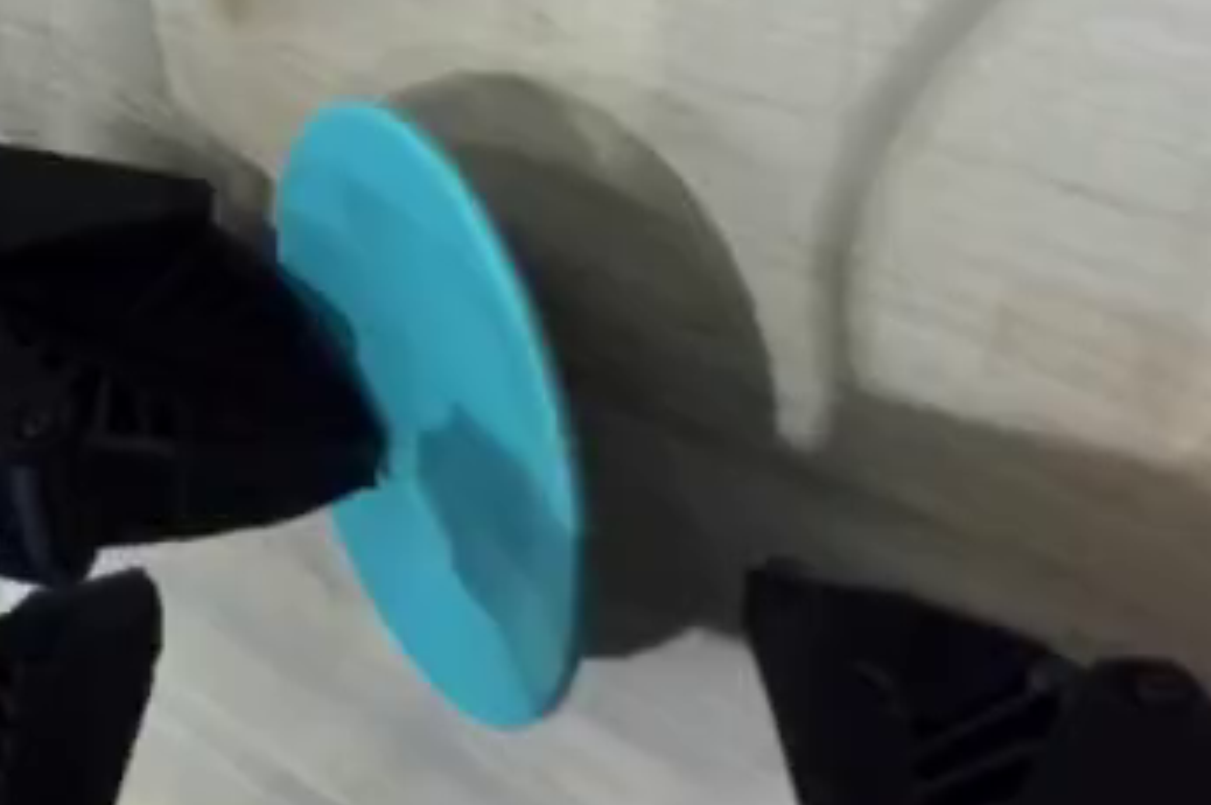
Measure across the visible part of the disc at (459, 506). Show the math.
Real span ≈ 10.9 cm
Edge pixels: (372, 104), (507, 726)
Span in pixels = sqrt((507 - 372)^2 + (726 - 104)^2) = 636 px
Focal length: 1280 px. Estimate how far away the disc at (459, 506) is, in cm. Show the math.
Depth = focal length * real span / span in pixels = 1280 * 10.9 / 636 = 21.9 cm
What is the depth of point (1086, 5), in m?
0.16
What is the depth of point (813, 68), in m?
0.18
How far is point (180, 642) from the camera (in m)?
0.36
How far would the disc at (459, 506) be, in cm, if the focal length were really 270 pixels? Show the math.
Depth = focal length * real span / span in pixels = 270 * 10.9 / 636 = 4.6 cm
